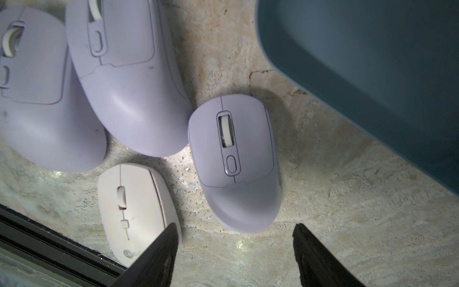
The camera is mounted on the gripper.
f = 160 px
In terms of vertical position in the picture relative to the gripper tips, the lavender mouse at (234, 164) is further up.
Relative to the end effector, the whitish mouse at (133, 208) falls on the left.
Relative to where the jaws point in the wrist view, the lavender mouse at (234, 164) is 3 centimetres up.
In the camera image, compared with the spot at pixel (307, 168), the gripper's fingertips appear lower.
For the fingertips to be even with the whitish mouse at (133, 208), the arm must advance 3 centimetres.
